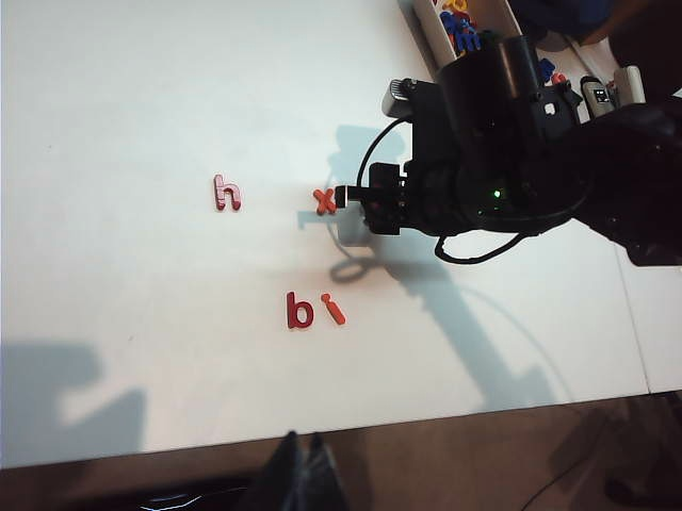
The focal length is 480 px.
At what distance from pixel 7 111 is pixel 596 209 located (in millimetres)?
426

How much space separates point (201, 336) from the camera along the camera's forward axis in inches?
15.42

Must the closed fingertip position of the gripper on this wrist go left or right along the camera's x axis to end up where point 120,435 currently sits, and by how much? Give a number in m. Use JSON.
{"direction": "left", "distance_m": 0.156}

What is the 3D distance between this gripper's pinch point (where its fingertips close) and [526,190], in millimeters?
227

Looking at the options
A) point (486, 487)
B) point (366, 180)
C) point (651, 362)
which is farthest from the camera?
point (486, 487)

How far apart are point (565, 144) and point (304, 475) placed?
23.7 centimetres

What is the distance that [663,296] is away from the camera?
640 mm

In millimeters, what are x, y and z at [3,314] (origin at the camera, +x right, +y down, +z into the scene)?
(-244, 41, 342)

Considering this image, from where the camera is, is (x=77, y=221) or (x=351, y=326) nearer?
(x=77, y=221)

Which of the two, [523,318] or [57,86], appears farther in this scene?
[523,318]

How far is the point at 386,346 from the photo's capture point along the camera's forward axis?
17.92 inches

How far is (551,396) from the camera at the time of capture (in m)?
0.516

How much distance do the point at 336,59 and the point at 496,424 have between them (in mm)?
1138

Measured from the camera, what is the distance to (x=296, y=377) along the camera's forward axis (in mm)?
413

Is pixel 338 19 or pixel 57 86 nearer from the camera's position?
pixel 57 86

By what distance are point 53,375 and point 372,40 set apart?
460 mm

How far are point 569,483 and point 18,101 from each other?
1538 mm

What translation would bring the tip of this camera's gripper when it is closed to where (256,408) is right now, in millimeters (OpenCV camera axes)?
(-67, 85, 298)

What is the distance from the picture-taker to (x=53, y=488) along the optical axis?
0.893 metres

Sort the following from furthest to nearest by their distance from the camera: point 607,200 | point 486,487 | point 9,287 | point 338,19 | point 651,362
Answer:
point 486,487
point 651,362
point 338,19
point 9,287
point 607,200

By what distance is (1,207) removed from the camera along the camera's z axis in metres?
0.360

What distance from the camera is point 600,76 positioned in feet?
2.381

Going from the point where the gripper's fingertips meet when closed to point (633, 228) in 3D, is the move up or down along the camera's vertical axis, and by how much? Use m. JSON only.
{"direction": "up", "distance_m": 0.052}

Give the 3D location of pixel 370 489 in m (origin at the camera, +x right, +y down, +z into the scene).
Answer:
(0.048, 0.552, 1.152)

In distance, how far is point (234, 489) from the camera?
1.020 meters

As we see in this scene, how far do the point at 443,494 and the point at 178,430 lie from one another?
40.94 inches

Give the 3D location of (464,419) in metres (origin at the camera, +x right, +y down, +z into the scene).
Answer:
(0.307, 0.440, 1.308)
